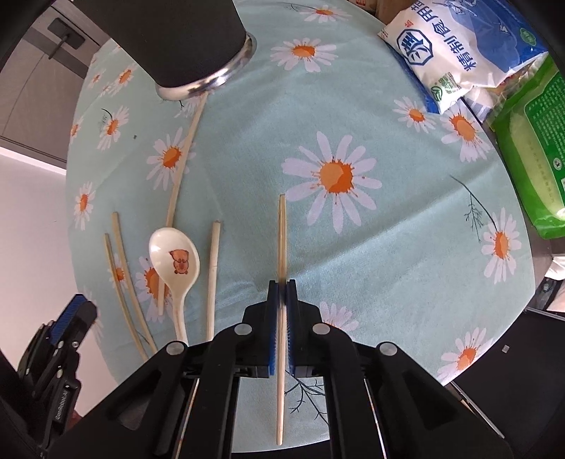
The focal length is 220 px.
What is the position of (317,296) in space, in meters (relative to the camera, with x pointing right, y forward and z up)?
(0.024, 0.133, -0.039)

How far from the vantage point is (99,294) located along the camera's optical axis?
165 mm

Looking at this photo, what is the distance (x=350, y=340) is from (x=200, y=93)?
21.7 cm

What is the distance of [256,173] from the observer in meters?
0.145

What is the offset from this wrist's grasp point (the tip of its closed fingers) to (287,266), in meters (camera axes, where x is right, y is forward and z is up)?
(0.004, 0.008, 0.016)

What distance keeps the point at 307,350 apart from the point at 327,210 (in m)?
0.088

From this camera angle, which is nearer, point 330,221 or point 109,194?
point 330,221

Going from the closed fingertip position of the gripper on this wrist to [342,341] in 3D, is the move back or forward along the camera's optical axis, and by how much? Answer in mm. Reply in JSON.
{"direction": "back", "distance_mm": 56}

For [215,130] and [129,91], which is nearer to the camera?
[215,130]

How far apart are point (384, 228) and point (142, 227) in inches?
7.36

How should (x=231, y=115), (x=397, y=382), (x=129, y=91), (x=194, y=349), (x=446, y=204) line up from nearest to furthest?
(x=397, y=382)
(x=194, y=349)
(x=446, y=204)
(x=231, y=115)
(x=129, y=91)

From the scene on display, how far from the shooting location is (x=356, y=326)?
0.416 ft

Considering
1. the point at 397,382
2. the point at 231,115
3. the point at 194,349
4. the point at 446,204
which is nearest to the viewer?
the point at 397,382

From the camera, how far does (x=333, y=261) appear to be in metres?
0.133

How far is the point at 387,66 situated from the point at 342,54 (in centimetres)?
4.3

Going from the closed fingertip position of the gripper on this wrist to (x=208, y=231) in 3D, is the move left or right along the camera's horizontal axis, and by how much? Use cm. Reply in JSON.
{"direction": "left", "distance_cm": 5.1}

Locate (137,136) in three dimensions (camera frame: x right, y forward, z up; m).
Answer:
(-0.146, 0.170, 0.100)

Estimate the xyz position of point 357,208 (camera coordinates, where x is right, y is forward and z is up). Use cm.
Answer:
(4.9, 13.3, 1.7)

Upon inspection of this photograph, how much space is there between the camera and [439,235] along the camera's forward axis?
12.1cm

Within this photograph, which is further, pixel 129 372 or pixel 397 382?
pixel 129 372

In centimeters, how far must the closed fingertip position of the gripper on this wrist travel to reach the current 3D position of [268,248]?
3.1

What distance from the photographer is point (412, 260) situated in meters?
0.124

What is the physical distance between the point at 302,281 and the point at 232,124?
12.8 cm

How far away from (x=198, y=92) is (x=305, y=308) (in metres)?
0.198

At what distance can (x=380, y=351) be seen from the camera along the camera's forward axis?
6.5cm

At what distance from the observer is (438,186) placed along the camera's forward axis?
12.4 centimetres

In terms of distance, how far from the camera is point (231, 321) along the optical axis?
0.460 ft
